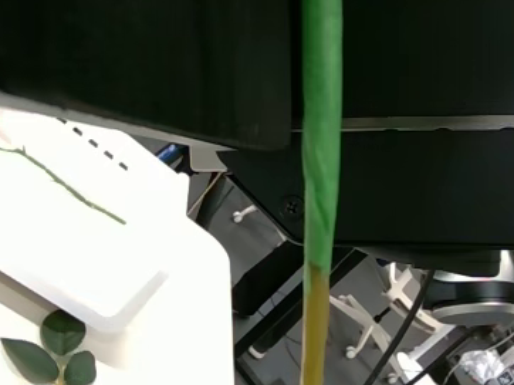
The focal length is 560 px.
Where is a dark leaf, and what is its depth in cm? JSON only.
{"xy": [33, 362], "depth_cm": 49.8}
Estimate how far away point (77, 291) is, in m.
0.55
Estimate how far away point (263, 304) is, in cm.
258.3
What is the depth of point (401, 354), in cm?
383.6
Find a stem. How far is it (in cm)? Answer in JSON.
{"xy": [33, 164], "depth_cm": 72.4}
